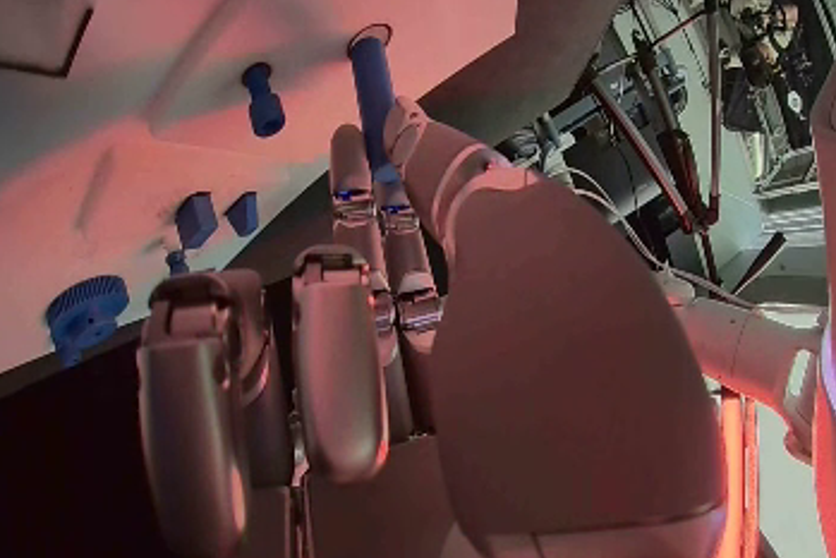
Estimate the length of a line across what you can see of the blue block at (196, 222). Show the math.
Physical size ≈ 2.2 cm
Edge pixels: (189, 197), (203, 245)
Apparent size = √((203 - 189)² + (245 - 197)²) = 50 px
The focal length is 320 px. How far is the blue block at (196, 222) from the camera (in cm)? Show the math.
Depth = focal length · physical size / apparent size = 320 · 2.2 / 50 = 14.1 cm
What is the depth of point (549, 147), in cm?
122.7
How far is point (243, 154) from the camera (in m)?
0.14
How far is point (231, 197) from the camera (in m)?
0.16
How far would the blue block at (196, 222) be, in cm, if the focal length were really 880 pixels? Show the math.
Depth = focal length · physical size / apparent size = 880 · 2.2 / 50 = 38.7 cm
